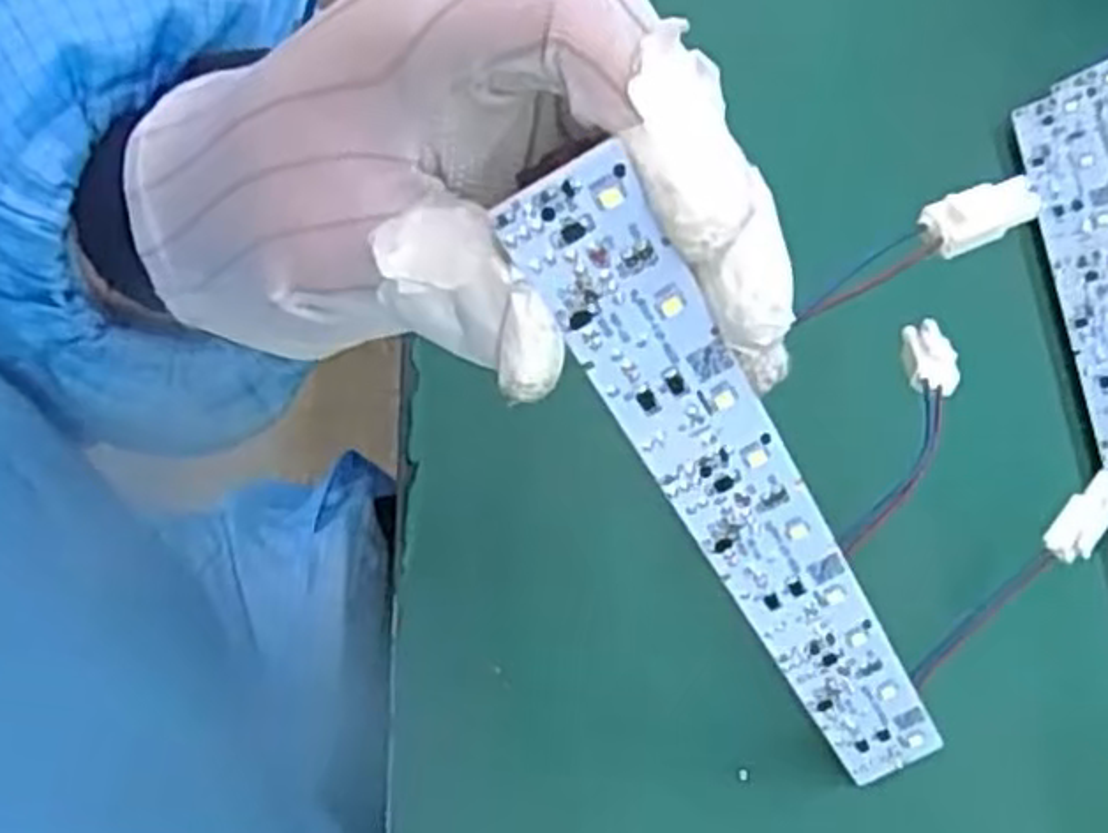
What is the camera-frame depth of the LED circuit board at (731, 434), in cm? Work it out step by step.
Opposite edges: (548, 174), (881, 779)
Actual size across the line of sight: about 14.0 cm
Apparent size = sqrt((881 - 548)^2 + (779 - 174)^2) = 691 px
Focal length: about 1150 px
Distance from the camera = focal length * actual size / apparent size = 1150 * 14.0 / 691 = 23.3 cm
